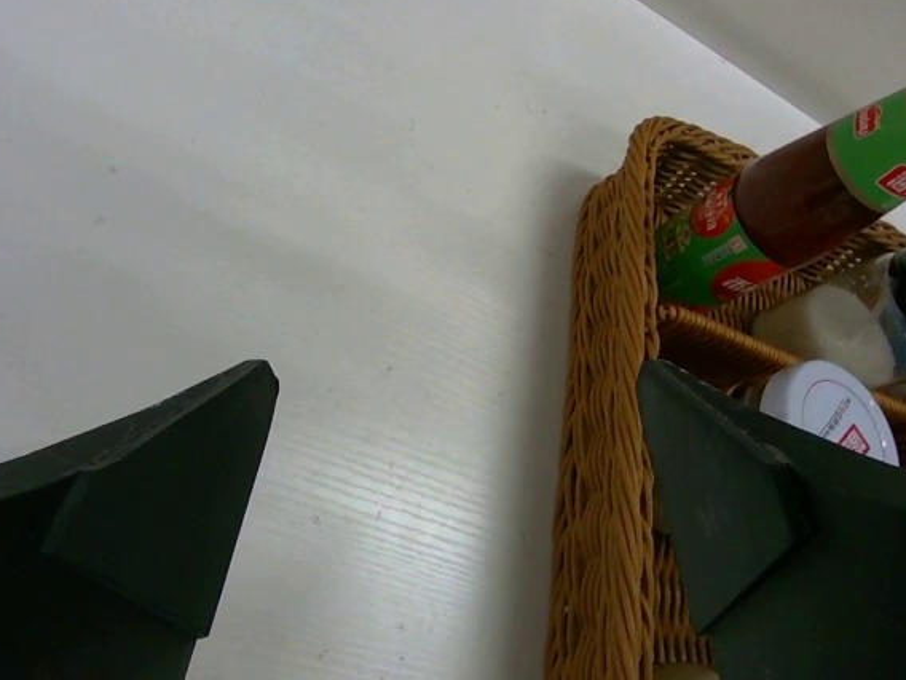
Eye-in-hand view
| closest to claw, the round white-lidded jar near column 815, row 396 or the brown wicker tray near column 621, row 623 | brown wicker tray |
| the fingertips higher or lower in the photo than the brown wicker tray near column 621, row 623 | higher |
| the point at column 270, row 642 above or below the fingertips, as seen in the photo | below |
